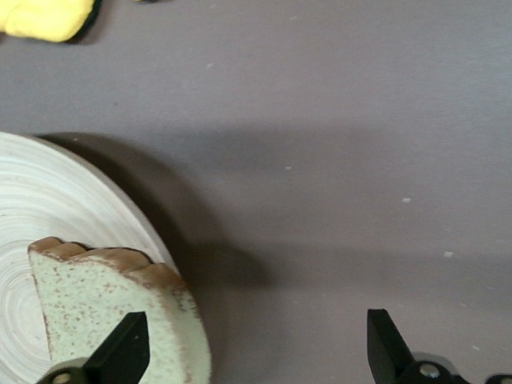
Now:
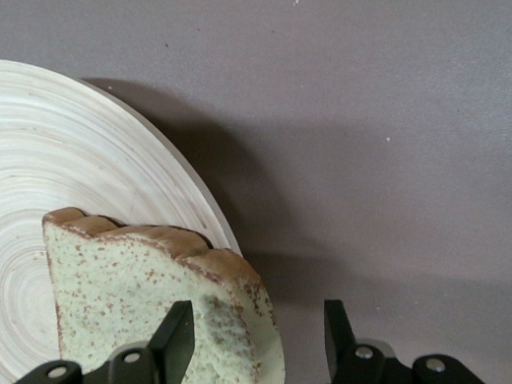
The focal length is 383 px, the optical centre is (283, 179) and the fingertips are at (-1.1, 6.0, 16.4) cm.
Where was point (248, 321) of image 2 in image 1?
[174, 316]
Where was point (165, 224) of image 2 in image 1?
[121, 246]
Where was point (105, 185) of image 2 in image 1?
[74, 218]
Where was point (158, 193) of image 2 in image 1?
[111, 223]
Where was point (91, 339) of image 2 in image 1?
[71, 340]
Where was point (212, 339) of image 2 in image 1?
[152, 331]
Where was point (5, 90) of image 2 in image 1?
out of view
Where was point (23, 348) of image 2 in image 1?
[23, 352]
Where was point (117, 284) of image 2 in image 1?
[85, 295]
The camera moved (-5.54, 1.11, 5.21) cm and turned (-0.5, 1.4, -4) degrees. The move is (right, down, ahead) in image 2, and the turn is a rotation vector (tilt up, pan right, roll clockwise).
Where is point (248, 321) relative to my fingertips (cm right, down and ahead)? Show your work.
Same point in image 1: (174, 316)
Lens distortion: small
Corrected for the turn = (174, 316) rotated by (0.5, -1.4, 4) degrees = (155, 305)
Shift in x = 155 - 248 = -93 px
Pixels from centre = 155 - 283 = -128 px
Depth = (focal length * move right - pixels from centre * move ahead) / shift = (383 * (-5.54) - (-128) * 5.21) / (-93) = (-2121.82 - (-666.88)) / (-93) = -1454.94 / (-93) = 15.6 cm
Right of the camera = (x - centre x) * depth / focal length = (248 - 283) * 15.6 / 383 = -1.4 cm
Down from the camera = (y - centre y) * depth / focal length = (321 - 179) * 15.6 / 383 = 5.8 cm
From the fingertips = (right, down, depth) - fingertips = (-1.4, 5.8, 15.6) - (-1.1, 6.0, 16.4) = (-0.3, -0.2, -0.8) cm
Would closing now pinch that exact spot? yes
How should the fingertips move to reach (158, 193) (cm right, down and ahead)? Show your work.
Same point in image 1: (111, 223)
Lens distortion: small
Corrected for the turn = (111, 223) rotated by (0.5, -1.4, 4) degrees = (97, 208)
Shift in x = 97 - 158 = -61 px
Pixels from centre = 97 - 283 = -186 px
Depth = (focal length * move right - pixels from centre * move ahead) / shift = (383 * (-5.54) - (-186) * 5.21) / (-61) = (-2121.82 - (-969.06)) / (-61) = -1152.76 / (-61) = 18.9 cm
Right of the camera = (x - centre x) * depth / focal length = (158 - 283) * 18.9 / 383 = -6.2 cm
Down from the camera = (y - centre y) * depth / focal length = (193 - 179) * 18.9 / 383 = 0.7 cm
From the fingertips = (right, down, depth) - fingertips = (-6.2, 0.7, 18.9) - (-1.1, 6.0, 16.4) = (-5.1, -5.3, 2.5) cm
Would closing now pinch that exact spot? no
